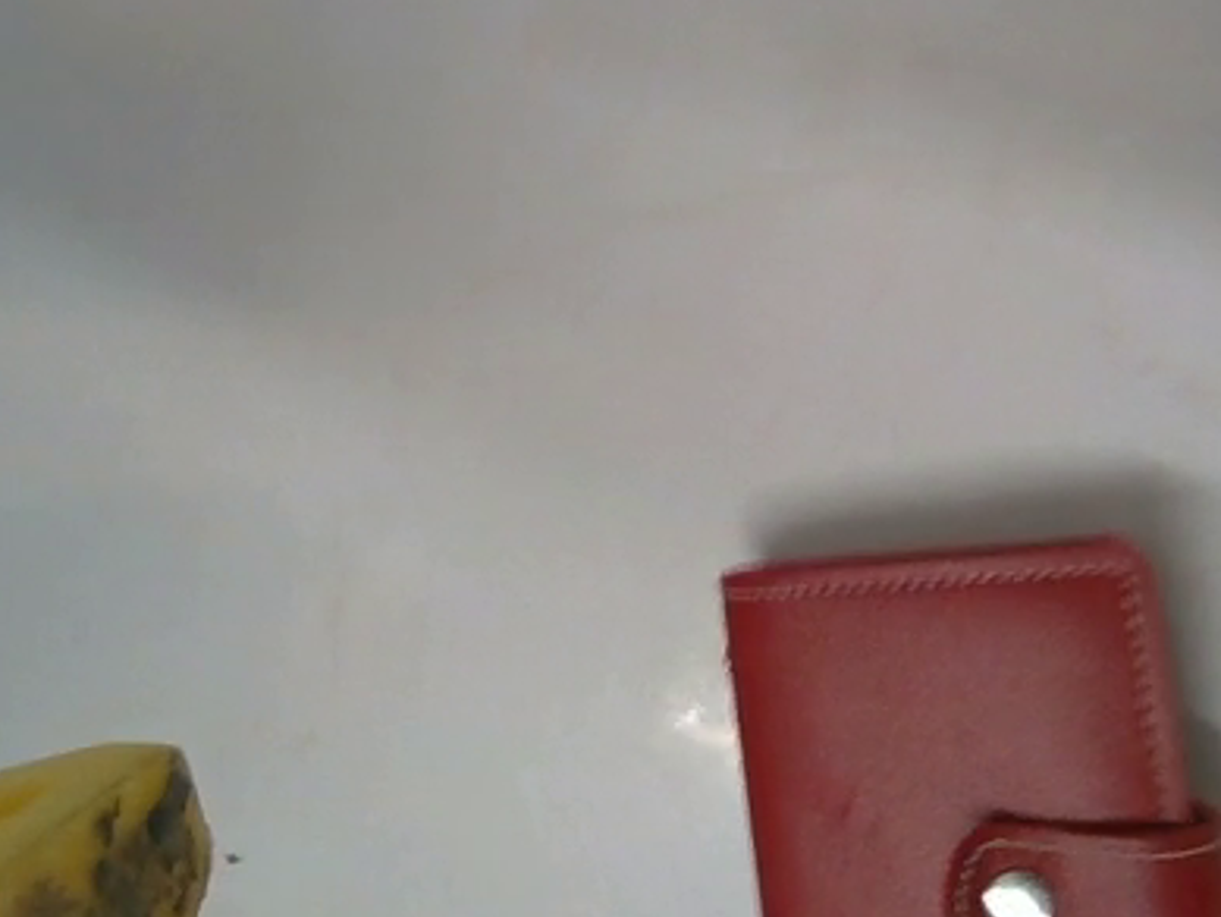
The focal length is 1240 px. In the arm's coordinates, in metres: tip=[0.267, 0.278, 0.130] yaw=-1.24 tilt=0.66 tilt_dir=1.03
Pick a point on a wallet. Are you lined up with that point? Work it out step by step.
Wallet: pixel (974, 827)
Going straight down, the gripper lands at: (1110, 610)
Offset right in the image ≈ -0.021 m
Offset up in the image ≈ -0.036 m
Image right, in the arm's axes = (cos(yaw), sin(yaw)) = (cos(-1.24), sin(-1.24)) = (0.325, -0.946)
Image up, in the arm's axes = (-sin(yaw), cos(yaw)) = (0.946, 0.325)
Move = offset right × image right + offset up × image up = -0.021 × (0.325, -0.946) + (-0.036) × (0.946, 0.325) = (-0.041, 0.008) m
Goal = tip + move = (0.267, 0.278) + (-0.041, 0.008) = (0.226, 0.286) m
Distance to move = √((-0.041)² + 0.008²) = 0.042 m
Lined up (within 0.02 m)? 0.042 ≥ 0.02, so no
